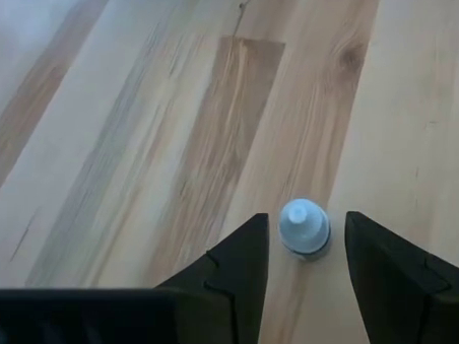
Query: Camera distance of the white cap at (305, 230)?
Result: 5 in.
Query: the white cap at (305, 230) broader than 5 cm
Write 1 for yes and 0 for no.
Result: 0
